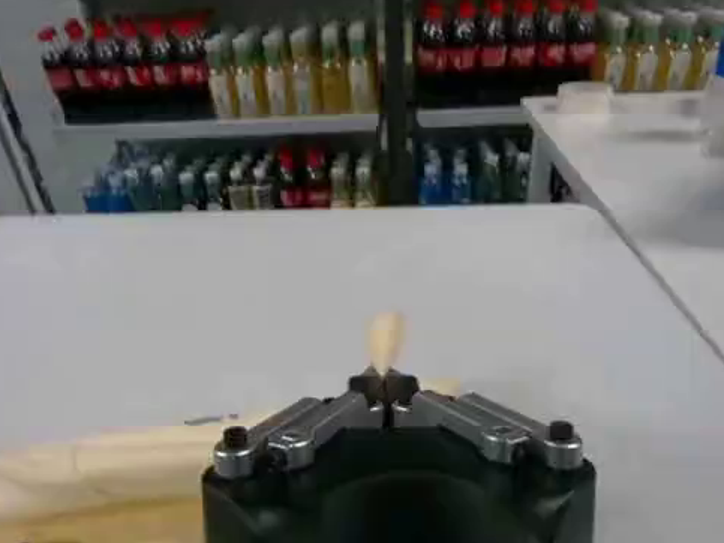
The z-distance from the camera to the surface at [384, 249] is 0.512 m.
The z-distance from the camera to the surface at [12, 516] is 0.270 m.
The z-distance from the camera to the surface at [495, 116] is 1.254 m.
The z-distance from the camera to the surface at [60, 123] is 1.367 m.
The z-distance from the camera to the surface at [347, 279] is 0.465 m.
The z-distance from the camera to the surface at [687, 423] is 0.297 m.
